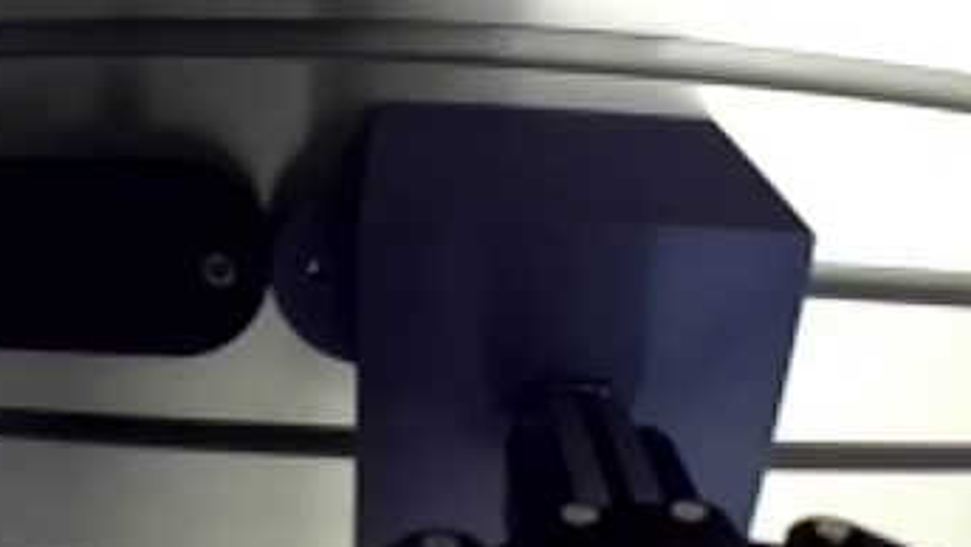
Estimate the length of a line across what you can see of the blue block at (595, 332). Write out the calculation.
Actual size ≈ 7.3 cm
Edge pixels: (359, 332), (794, 332)
Size in the image = 794 - 359 = 435 px
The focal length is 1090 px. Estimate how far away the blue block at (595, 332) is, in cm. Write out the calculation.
Distance from the camera = focal length × actual size / size in the image = 1090 × 7.3 / 435 = 18.3 cm
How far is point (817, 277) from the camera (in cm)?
25.1
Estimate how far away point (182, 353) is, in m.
0.245
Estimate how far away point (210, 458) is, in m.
0.273
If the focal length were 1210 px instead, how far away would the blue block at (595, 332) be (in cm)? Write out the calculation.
Distance from the camera = focal length × actual size / size in the image = 1210 × 7.3 / 435 = 20.3 cm
